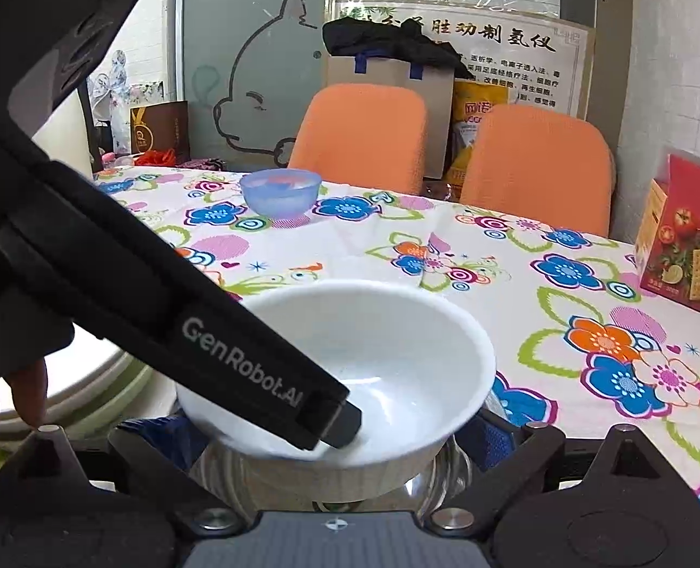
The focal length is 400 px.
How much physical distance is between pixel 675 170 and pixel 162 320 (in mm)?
477

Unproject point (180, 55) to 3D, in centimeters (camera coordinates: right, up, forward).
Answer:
(-79.8, 110.4, 158.8)

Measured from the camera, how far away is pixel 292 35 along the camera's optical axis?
1393mm

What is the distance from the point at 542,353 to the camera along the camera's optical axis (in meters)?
0.270

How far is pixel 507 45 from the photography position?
1114 millimetres

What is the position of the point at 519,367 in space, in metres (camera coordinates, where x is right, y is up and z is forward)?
(0.116, -0.056, 0.255)

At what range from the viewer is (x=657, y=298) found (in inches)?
13.87

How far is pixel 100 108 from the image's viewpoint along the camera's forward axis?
1.890m

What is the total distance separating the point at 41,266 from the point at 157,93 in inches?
84.89

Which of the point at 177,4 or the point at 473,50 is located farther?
the point at 177,4

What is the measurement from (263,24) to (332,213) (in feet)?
4.571

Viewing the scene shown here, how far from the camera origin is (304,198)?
445 mm

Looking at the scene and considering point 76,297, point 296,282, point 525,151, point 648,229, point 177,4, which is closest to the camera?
point 76,297

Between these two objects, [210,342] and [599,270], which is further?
[599,270]

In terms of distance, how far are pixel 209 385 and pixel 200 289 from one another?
0.058 feet

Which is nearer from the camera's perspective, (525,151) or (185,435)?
(185,435)

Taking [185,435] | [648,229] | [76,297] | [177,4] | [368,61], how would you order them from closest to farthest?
[76,297]
[185,435]
[648,229]
[368,61]
[177,4]

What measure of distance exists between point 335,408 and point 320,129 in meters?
1.023

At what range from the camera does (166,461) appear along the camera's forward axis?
0.227 ft

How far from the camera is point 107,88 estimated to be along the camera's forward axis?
1.821m

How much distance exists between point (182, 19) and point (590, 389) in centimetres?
206.0

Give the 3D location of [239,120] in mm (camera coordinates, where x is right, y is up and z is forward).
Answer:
(-485, 736, 1655)

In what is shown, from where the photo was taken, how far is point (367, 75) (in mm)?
1164
